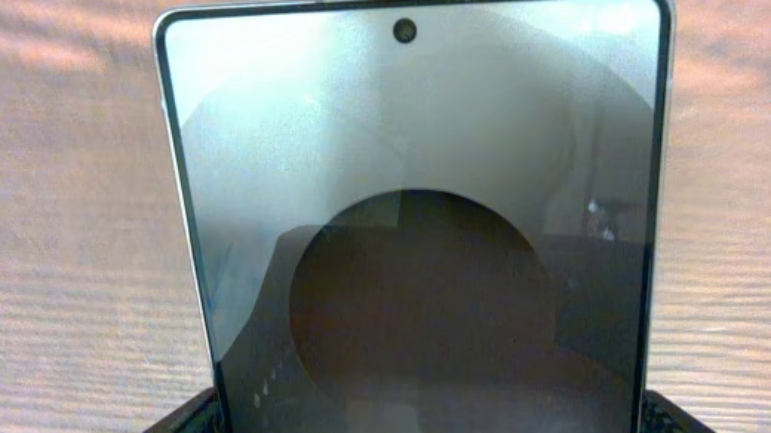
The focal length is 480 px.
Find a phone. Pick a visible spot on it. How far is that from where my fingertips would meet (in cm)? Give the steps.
Where the fingertips would meet: at (437, 418), depth ≈ 9.5 cm
Phone: at (417, 131), depth ≈ 7.7 cm
Forward = object depth − fingertip depth = 7.7 − 9.5 = -1.8 cm
Right of the fingertips ≈ -0.3 cm
Down from the fingertips ≈ -5.2 cm
Total distance = √(forward² + right² + down²) = √((-1.8)² + (-0.3)² + (-5.2)²) = 5.5 cm
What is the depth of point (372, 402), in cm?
9.1
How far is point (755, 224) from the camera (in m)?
0.168
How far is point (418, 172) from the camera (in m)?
0.079
